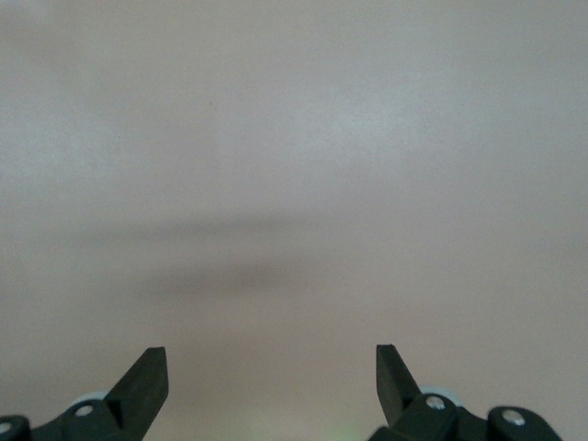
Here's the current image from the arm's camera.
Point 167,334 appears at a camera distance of 65.1 centimeters.
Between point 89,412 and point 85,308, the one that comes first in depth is point 89,412.
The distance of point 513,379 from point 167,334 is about 64.0 centimeters.
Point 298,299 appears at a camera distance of 63.4 centimeters.
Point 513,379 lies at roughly 64.7 centimeters from the camera.
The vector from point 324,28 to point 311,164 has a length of 21.5 centimeters.
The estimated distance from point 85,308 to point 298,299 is 38.9 centimeters.
